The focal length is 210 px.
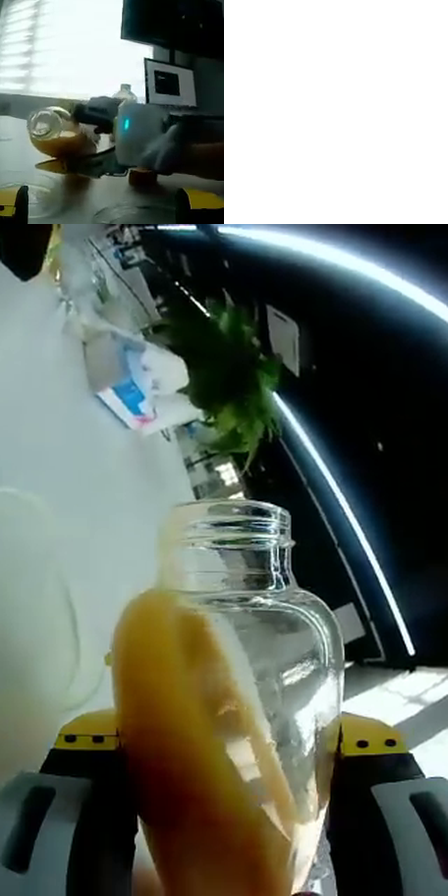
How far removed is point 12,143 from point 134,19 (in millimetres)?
762

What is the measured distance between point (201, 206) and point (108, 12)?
163.5 cm

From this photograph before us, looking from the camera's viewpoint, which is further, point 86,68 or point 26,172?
point 86,68

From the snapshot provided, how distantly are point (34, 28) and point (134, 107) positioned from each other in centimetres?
194.1

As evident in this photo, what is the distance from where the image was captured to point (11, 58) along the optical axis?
192.8 centimetres

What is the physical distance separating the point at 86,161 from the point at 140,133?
0.333 ft

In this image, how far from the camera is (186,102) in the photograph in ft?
3.614

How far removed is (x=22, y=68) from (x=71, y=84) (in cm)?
61.4

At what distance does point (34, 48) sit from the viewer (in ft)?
5.892

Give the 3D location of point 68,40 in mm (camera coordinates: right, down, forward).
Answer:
(-361, -595, 1645)

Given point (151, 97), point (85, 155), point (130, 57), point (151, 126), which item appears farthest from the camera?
point (130, 57)

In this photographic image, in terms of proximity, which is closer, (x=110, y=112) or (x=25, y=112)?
(x=110, y=112)

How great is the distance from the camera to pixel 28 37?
1.845 metres

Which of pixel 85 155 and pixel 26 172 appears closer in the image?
pixel 85 155

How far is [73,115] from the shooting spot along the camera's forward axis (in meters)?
0.308

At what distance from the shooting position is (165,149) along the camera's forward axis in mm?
210

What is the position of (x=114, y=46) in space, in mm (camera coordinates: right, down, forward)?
(22, -478, 1477)

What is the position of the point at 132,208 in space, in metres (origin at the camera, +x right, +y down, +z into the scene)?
(0.029, 0.132, 0.263)

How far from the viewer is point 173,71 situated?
3.585 feet

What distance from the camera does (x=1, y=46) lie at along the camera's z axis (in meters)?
2.012

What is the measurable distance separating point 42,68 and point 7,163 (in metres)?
1.512

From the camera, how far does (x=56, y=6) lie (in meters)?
1.716

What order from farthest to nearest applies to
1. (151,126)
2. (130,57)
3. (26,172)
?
(130,57), (26,172), (151,126)
